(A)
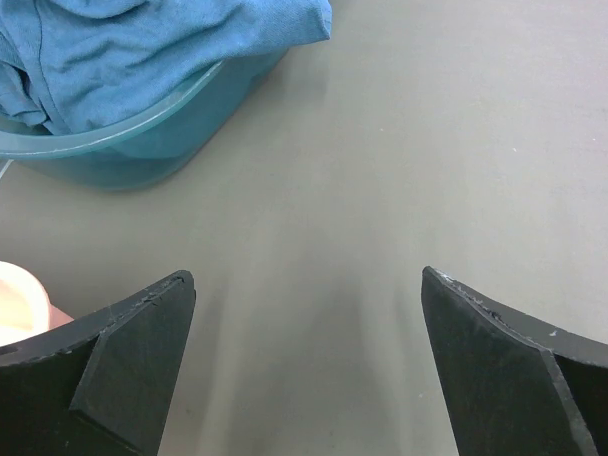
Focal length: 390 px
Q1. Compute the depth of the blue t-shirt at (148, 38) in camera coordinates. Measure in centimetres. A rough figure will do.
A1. 17 cm

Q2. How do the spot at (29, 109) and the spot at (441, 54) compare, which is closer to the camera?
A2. The spot at (29, 109)

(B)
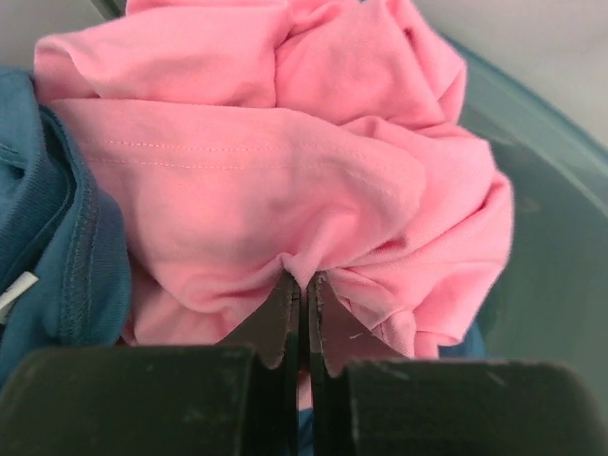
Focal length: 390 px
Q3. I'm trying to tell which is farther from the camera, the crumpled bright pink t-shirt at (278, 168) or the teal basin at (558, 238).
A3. The teal basin

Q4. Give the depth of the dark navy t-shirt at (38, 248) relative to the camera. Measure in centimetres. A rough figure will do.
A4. 11 cm

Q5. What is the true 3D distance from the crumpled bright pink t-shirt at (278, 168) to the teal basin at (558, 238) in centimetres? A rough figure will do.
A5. 17 cm

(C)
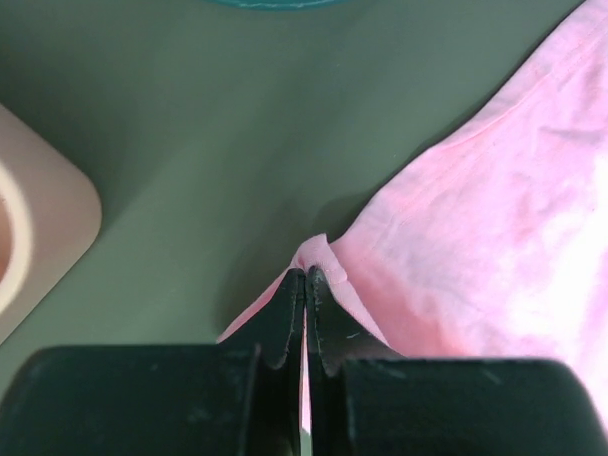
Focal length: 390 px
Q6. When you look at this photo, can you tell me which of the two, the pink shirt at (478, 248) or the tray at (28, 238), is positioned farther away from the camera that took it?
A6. The pink shirt

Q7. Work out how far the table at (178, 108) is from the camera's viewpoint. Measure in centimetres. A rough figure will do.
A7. 18 cm

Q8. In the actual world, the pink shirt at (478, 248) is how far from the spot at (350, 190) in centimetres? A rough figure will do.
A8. 8 cm

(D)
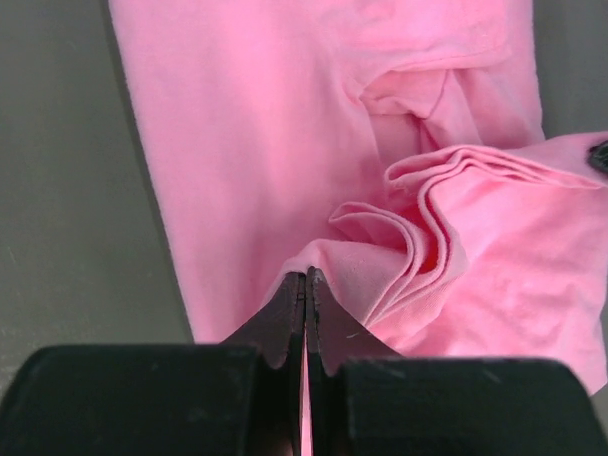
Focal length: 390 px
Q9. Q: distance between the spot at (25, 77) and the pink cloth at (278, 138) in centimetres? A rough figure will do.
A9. 11 cm

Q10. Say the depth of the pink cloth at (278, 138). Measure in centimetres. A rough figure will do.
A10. 18 cm

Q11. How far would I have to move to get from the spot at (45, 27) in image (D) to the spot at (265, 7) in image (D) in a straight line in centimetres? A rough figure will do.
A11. 9 cm

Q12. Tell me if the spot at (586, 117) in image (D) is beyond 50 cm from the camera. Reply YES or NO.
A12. NO

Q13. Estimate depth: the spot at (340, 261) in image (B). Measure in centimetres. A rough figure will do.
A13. 13 cm

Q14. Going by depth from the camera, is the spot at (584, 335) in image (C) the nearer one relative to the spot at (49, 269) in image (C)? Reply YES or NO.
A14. NO

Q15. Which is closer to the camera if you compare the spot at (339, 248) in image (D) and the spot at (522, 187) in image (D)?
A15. The spot at (339, 248) in image (D)

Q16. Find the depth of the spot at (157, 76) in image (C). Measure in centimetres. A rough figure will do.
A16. 18 cm

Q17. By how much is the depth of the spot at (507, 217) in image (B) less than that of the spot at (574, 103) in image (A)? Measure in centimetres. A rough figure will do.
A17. 12 cm

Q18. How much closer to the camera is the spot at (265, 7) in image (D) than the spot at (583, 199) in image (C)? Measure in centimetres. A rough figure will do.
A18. 3 cm

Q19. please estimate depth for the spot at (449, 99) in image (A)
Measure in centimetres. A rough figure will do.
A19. 27 cm

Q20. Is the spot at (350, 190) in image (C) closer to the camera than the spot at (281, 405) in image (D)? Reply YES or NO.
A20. NO

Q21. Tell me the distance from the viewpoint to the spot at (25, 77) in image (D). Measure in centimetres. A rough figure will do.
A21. 16 cm

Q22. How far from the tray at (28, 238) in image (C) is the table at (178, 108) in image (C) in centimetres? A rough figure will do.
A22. 10 cm

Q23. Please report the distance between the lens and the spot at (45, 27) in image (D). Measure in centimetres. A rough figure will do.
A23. 16 cm

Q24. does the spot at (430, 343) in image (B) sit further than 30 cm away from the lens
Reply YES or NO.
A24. NO

